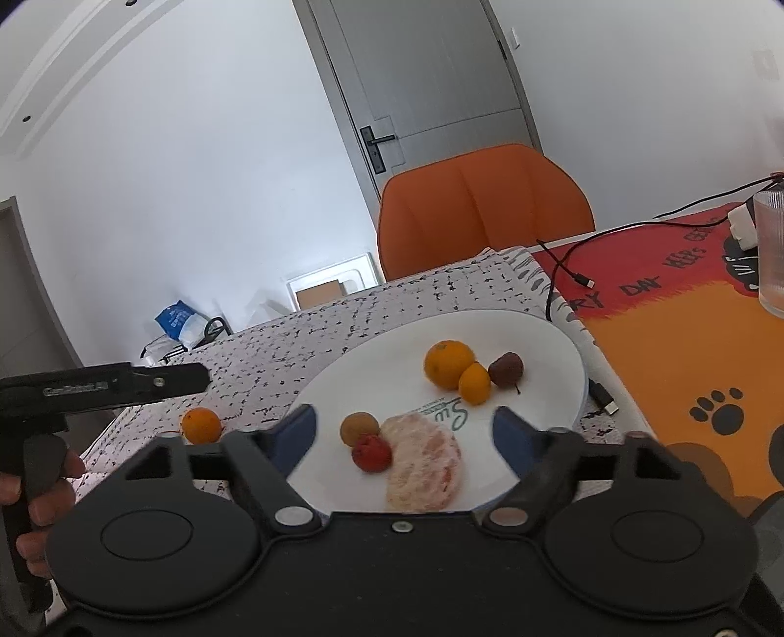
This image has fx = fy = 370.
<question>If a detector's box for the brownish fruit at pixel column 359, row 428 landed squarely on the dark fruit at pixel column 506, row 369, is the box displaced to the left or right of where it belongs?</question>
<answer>right</answer>
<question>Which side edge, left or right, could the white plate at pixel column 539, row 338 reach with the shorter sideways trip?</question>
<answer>right</answer>
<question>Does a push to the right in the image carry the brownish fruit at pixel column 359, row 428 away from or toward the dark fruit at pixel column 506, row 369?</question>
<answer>toward</answer>
